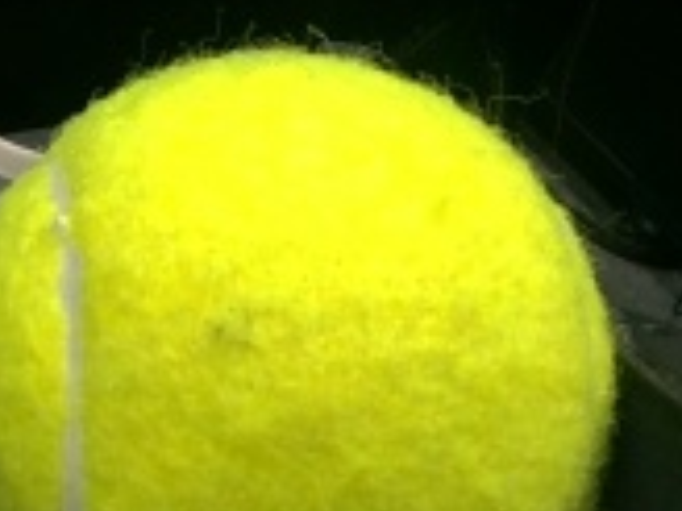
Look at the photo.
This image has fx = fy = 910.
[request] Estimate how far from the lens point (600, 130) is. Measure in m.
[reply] The camera is 1.671 m from point (600, 130).
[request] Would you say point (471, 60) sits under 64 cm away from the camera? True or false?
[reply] False.
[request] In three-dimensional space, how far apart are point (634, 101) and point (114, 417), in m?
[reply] Somewhere around 1.635 m.
